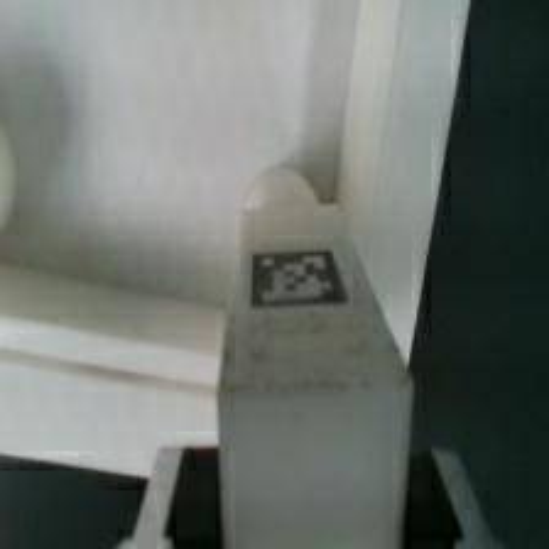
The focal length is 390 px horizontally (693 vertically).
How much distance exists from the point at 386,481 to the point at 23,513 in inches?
6.74

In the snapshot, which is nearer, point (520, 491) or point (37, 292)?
point (37, 292)

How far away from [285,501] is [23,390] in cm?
10.9

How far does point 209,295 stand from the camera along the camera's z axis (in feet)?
0.51

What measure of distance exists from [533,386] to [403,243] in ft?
0.31

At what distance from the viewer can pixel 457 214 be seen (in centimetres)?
15.8

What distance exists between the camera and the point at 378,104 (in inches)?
4.73

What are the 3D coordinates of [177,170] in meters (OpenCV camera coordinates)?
(-0.038, -0.021, 0.145)

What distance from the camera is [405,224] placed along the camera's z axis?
12.7 centimetres

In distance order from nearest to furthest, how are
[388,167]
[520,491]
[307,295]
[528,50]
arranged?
1. [307,295]
2. [388,167]
3. [528,50]
4. [520,491]

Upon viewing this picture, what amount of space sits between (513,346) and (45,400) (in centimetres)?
18.6

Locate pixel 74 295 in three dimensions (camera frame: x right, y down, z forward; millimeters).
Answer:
(-74, 5, 141)

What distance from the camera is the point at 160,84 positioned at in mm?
139

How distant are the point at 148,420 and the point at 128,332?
0.02m

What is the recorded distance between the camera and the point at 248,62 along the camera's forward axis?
0.14m

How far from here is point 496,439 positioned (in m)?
0.18

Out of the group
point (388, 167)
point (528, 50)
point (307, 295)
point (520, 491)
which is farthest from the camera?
point (520, 491)

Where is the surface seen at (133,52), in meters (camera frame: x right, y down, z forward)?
(-0.051, -0.043, 0.137)

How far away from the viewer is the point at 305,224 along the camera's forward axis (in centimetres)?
11.4

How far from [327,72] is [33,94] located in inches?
4.12

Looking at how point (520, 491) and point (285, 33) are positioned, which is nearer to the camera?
point (285, 33)

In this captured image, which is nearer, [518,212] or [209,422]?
[209,422]

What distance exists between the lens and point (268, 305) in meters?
0.08
